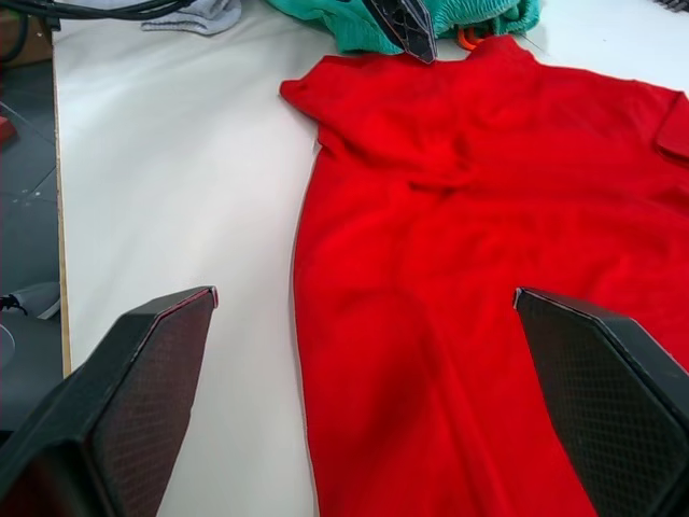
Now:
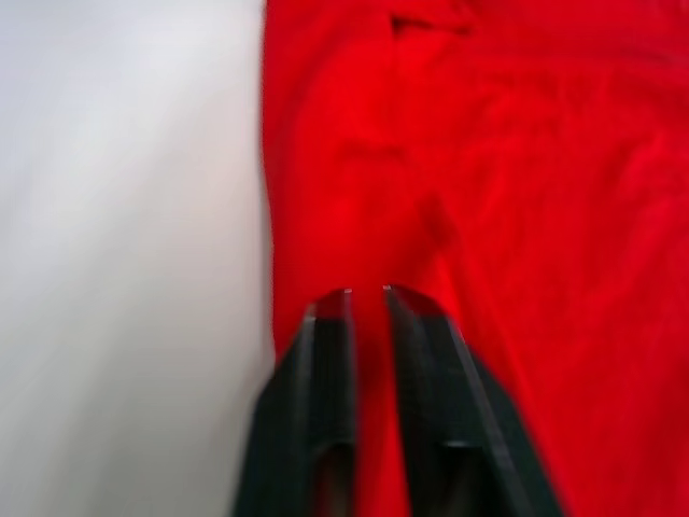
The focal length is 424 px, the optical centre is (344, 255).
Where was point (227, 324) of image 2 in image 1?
[281, 426]
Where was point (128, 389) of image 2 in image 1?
[211, 477]
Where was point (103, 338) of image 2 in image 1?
[192, 437]
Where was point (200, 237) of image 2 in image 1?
[260, 355]
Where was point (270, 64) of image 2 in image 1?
[310, 213]
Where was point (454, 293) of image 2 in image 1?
[453, 400]
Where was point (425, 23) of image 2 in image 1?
[430, 169]
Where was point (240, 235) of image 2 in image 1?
[290, 353]
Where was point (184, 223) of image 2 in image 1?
[248, 344]
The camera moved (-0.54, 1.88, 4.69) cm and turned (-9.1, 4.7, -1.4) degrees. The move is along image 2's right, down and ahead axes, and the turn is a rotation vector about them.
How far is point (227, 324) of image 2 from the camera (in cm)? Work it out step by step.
In image 1: (281, 426)
Lens distortion: small
Corrected for the turn = (281, 426) rotated by (9.1, -4.7, 1.4) degrees = (246, 352)
Shift in y = 352 - 324 = 28 px
Pixels from centre = 352 - 255 = 97 px
Depth = (focal length × move down - pixels from centre × move ahead) / shift = (424 × 1.88 - 97 × 4.69) / 28 = (797.12 - 454.93) / 28 = 342.19 / 28 = 12.2 cm
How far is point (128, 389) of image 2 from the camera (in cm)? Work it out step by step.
In image 1: (211, 477)
Lens distortion: small
Corrected for the turn = (211, 477) rotated by (9.1, -4.7, 1.4) degrees = (178, 399)
Shift in x = 178 - 128 = 50 px
Pixels from centre = 178 - 344 = -166 px
Depth = (focal length × move right - pixels from centre × move ahead) / shift = (424 × (-0.54) - (-166) × 4.69) / 50 = (-228.96 - (-778.54)) / 50 = 549.58 / 50 = 11.0 cm
